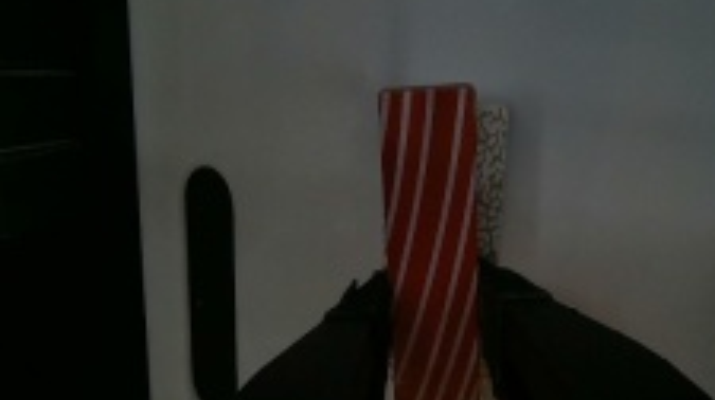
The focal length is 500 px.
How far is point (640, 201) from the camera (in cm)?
16.4
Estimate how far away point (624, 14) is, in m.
0.156
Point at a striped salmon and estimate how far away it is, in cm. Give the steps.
Position in the image: (433, 255)
Opposite edges: (385, 260), (478, 258)
Size in pixels = sqrt((478 - 385)^2 + (260 - 258)^2) = 93 px
Physical size: about 2.4 cm
Depth = focal length * physical size / size in pixels = 500 * 2.4 / 93 = 12.9 cm
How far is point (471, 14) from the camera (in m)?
0.169
